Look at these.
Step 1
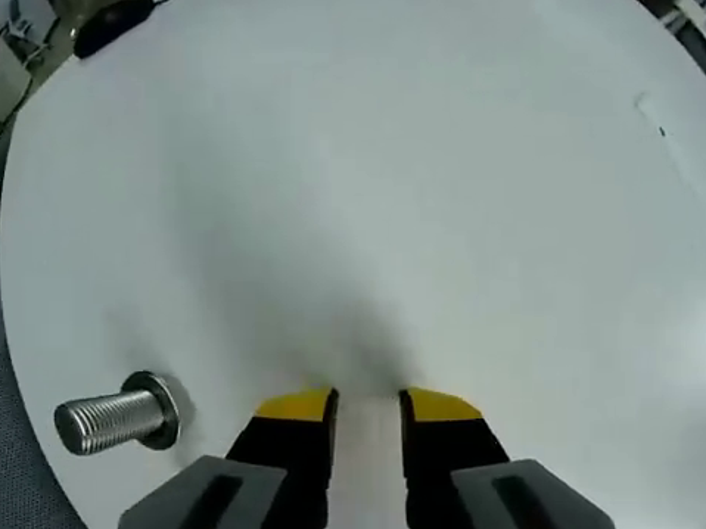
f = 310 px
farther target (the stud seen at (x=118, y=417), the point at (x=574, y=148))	the point at (x=574, y=148)
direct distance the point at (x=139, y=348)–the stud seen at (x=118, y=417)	3 in
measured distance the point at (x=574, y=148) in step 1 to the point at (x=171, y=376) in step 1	11 in
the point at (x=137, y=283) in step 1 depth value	6 in
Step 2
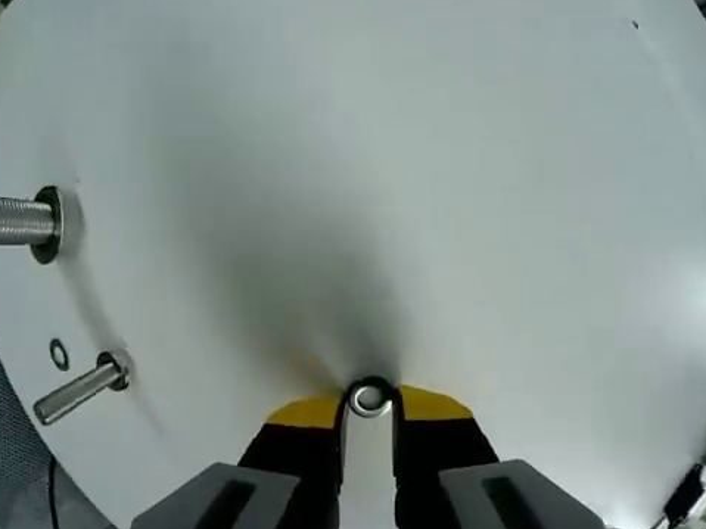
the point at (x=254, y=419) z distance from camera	5 in
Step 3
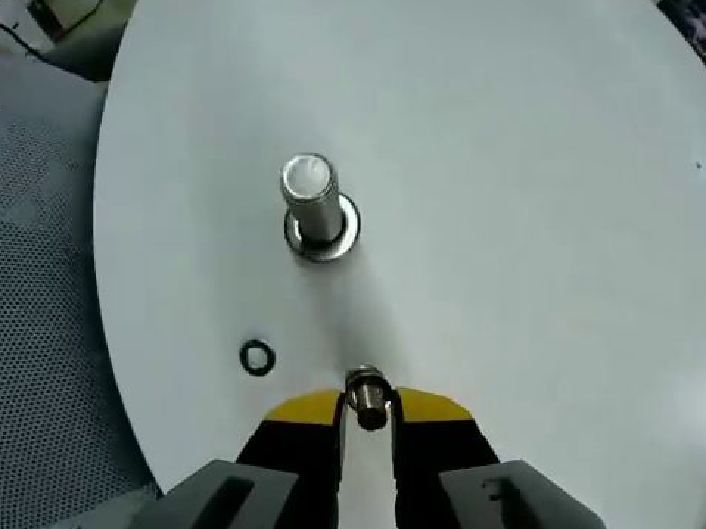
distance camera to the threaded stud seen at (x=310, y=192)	4 in
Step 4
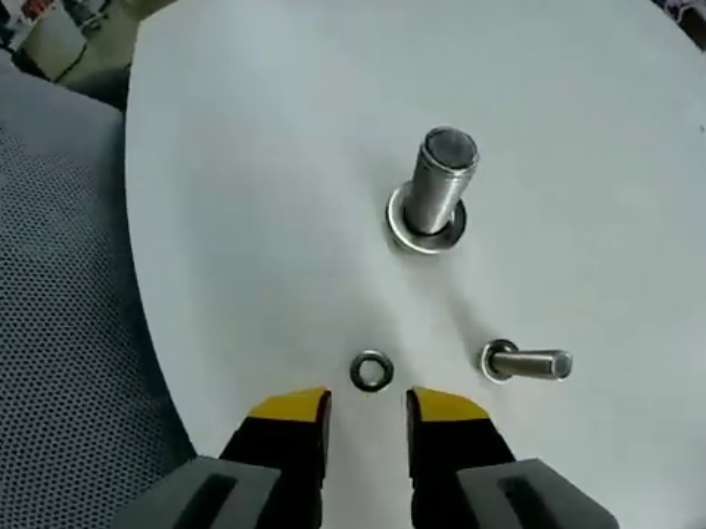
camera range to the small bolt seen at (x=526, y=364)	4 in
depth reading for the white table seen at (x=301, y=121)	7 in
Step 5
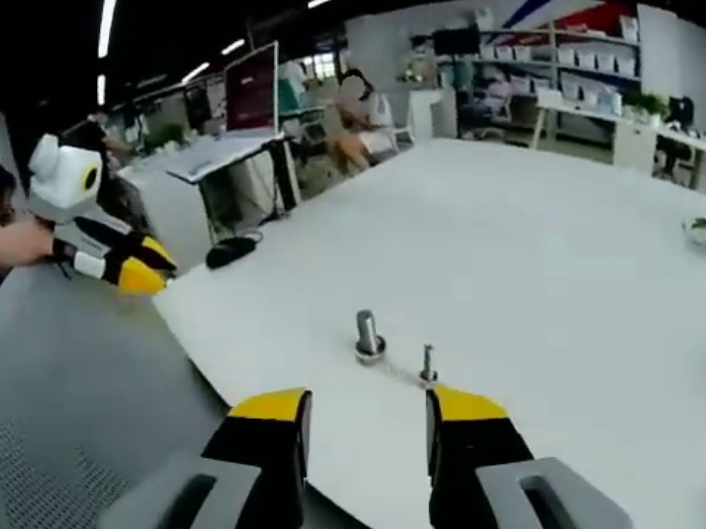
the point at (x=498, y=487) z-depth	2 in
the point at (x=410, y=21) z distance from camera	164 in
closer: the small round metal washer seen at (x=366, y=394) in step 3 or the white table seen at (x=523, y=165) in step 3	the small round metal washer
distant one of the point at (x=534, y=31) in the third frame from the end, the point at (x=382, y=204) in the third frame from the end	the point at (x=534, y=31) in the third frame from the end
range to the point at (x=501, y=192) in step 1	6 in
